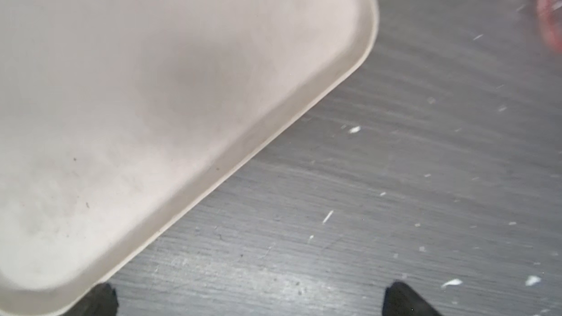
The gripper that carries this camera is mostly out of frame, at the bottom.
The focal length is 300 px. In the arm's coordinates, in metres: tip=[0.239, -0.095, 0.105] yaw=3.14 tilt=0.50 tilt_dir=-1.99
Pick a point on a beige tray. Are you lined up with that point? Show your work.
Beige tray: pixel (69, 35)
Going straight down, the gripper lands at: (213, 219)
Error right in the image ≈ -0.077 m
Error up in the image ≈ 0.098 m
Image right, in the arm's axes = (cos(yaw), sin(yaw)) = (cos(3.14), sin(3.14)) = (-1.000, 0.002)
Image up, in the arm's axes = (-sin(yaw), cos(yaw)) = (-0.002, -1.000)
Move = error right × image right + error up × image up = -0.077 × (-1.000, 0.002) + 0.098 × (-0.002, -1.000) = (0.077, -0.098) m
New position = tip + move = (0.239, -0.095) + (0.077, -0.098) = (0.316, -0.193) m
Length of the move = √(0.077² + (-0.098)²) = 0.125 m
Lined up (within 0.02 m)? 0.125 ≥ 0.02, so no
